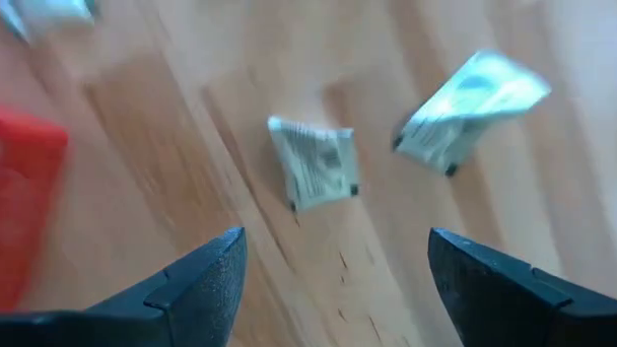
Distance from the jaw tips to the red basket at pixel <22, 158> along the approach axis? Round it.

Approx. 3 cm.

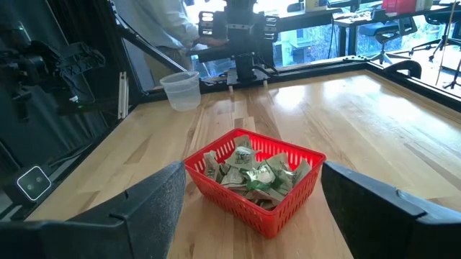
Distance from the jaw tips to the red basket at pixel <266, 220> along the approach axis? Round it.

Approx. 9 cm.

